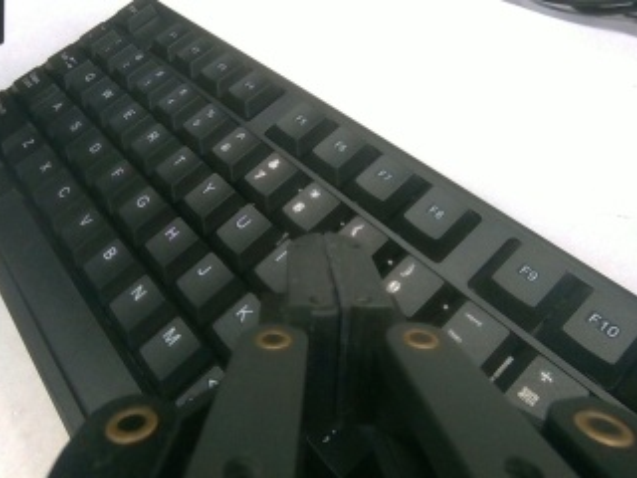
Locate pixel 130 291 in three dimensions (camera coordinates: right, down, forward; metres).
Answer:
(-0.056, 0.016, 0.126)

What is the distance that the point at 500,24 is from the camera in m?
0.197

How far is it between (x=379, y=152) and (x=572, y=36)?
0.114m

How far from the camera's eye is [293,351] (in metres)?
0.065

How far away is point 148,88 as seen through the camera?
0.171 meters

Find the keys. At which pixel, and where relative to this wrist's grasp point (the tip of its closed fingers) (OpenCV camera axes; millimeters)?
[162,180], offset (-54, -27, 34)

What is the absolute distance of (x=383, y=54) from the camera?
19.7 centimetres

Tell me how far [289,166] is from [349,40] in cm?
9.8

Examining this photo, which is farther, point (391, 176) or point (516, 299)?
point (391, 176)

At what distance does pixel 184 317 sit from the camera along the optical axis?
0.123m

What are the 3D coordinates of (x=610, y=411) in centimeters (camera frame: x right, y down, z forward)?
(3.7, 2.2, 5.8)

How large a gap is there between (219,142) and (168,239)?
40 millimetres

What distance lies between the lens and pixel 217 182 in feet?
0.463

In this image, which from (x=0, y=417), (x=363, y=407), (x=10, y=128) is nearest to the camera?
(x=363, y=407)

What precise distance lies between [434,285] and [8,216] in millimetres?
149

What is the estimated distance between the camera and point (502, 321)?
4.37 inches

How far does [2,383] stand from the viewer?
13.6cm

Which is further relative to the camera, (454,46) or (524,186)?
(454,46)
